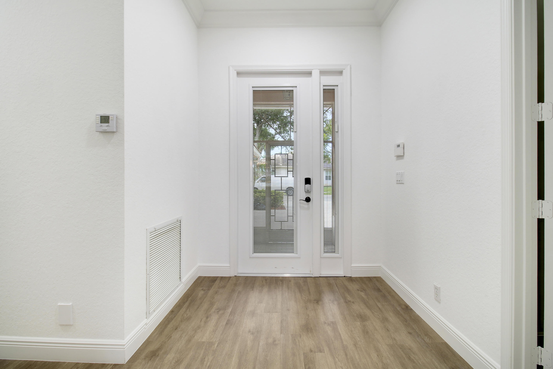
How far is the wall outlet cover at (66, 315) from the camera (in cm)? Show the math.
Opposite edges: (64, 303), (65, 324)
Actual size ~ 12.5 cm
Size in pixels = sqrt((65 - 64)**2 + (324 - 303)**2) = 21 px
Focal length ~ 250 px
Distance = focal length * actual size / size in pixels = 250 * 12.5 / 21 = 148.8 cm
